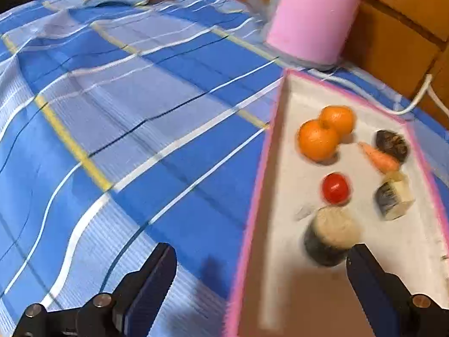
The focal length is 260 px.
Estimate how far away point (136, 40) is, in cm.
33.5
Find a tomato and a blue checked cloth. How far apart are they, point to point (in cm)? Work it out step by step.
Tomato: pixel (335, 188), depth ≈ 20.3 cm
Blue checked cloth: pixel (126, 132), depth ≈ 20.5 cm
Offset across the image ≈ 18.2 cm
Depth offset = 20.5 - 20.3 = 0.2 cm
Straight-line distance = √(offset across the image² + depth offset²) = √(18.2² + 0.2²) = 18.2 cm
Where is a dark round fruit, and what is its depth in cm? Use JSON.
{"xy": [391, 142], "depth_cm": 28.5}
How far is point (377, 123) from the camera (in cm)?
33.1
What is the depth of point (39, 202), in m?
0.152
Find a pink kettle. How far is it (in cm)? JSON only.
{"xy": [314, 0], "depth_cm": 32.3}
